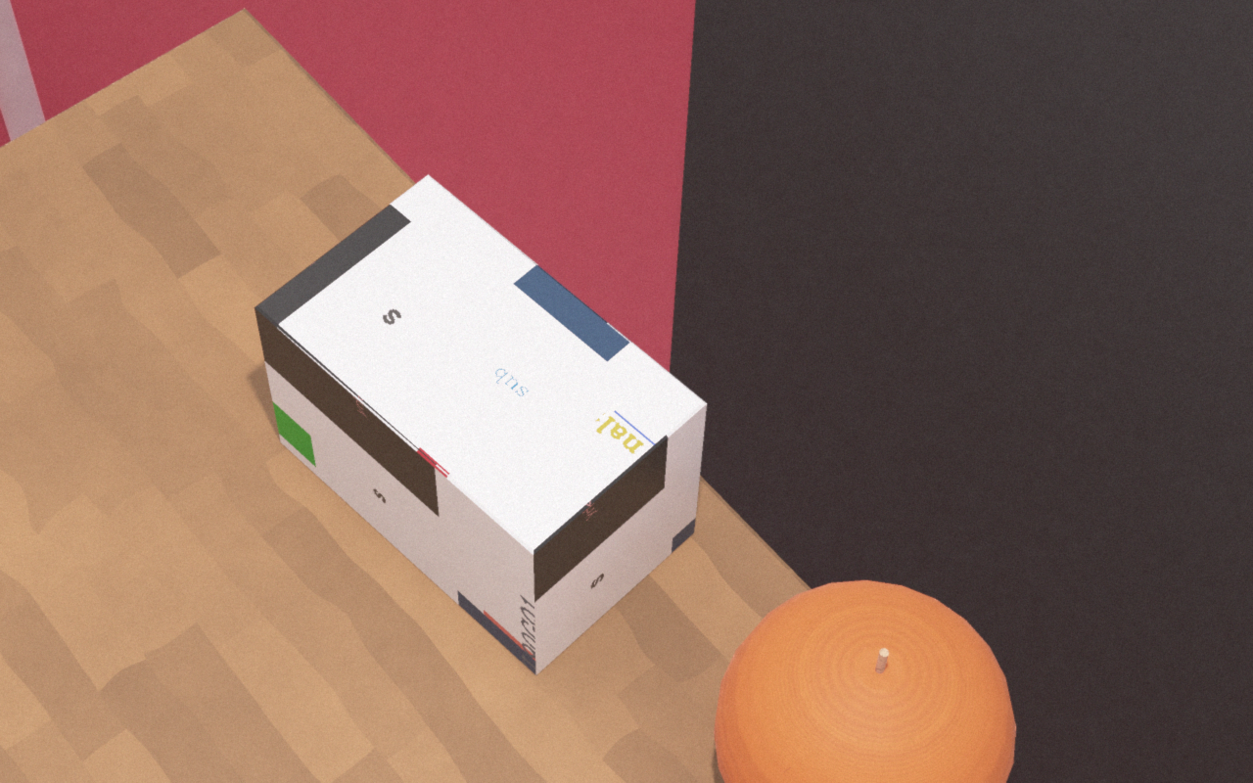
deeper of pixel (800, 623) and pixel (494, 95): pixel (494, 95)
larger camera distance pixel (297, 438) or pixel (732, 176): pixel (732, 176)
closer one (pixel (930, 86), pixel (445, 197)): pixel (445, 197)
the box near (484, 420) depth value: 0.656 m
